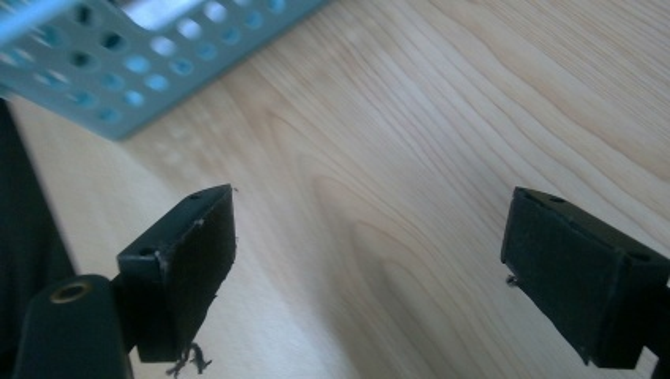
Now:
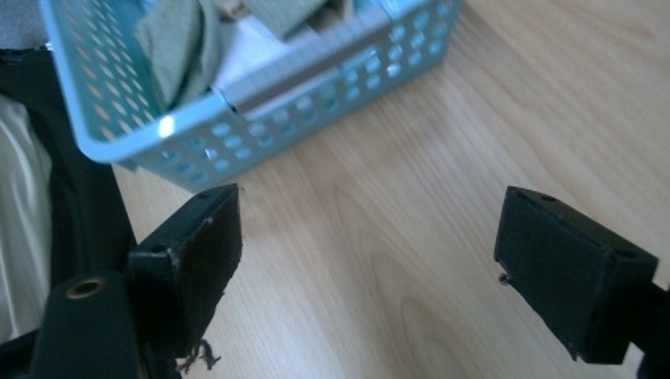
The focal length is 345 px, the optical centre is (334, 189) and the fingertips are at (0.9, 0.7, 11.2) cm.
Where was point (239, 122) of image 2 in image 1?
[135, 31]
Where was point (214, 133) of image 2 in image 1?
[102, 45]
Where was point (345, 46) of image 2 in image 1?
out of view
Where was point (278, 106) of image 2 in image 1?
[180, 12]
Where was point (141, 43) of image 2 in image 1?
out of view
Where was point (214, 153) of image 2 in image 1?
[115, 79]
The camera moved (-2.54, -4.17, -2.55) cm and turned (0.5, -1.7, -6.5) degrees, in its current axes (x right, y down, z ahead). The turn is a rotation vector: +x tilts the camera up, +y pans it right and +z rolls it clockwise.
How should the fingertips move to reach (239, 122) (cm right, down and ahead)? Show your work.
In image 1: (135, 31)
Lens distortion: small
Without the rotation = (135, 31) rotated by (-0.5, 1.7, 6.5) degrees = (168, 17)
Disparity in y = 17 - 122 = -105 px
Pixels from centre = 17 - 189 = -172 px
Depth = (focal length × move down - pixels from centre × move ahead) / disparity = (345 × (-4.17) - (-172) × (-2.55)) / (-105) = (-1438.65 - 438.6) / (-105) = -1877.25 / (-105) = 17.9 cm
Right of the camera = (x - centre x) × depth / focal length = (239 - 334) × 17.9 / 345 = -4.9 cm
Down from the camera = (y - centre y) × depth / focal length = (122 - 189) × 17.9 / 345 = -3.5 cm
From the fingertips = (right, down, depth) - fingertips = (-4.9, -3.5, 17.9) - (0.9, 0.7, 11.2) = (-5.8, -4.2, 6.7) cm
Between the fingers? no
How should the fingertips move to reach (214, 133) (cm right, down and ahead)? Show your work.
In image 1: (102, 45)
Lens distortion: small
Without the rotation = (102, 45) rotated by (-0.5, 1.7, 6.5) degrees = (134, 27)
Disparity in y = 27 - 133 = -106 px
Pixels from centre = 27 - 189 = -162 px
Depth = (focal length × move down - pixels from centre × move ahead) / disparity = (345 × (-4.17) - (-162) × (-2.55)) / (-106) = (-1438.65 - 413.1) / (-106) = -1851.75 / (-106) = 17.5 cm
Right of the camera = (x - centre x) × depth / focal length = (214 - 334) × 17.5 / 345 = -6.1 cm
Down from the camera = (y - centre y) × depth / focal length = (133 - 189) × 17.5 / 345 = -2.8 cm
From the fingertips = (right, down, depth) - fingertips = (-6.1, -2.8, 17.5) - (0.9, 0.7, 11.2) = (-7.0, -3.5, 6.3) cm
Between the fingers? no
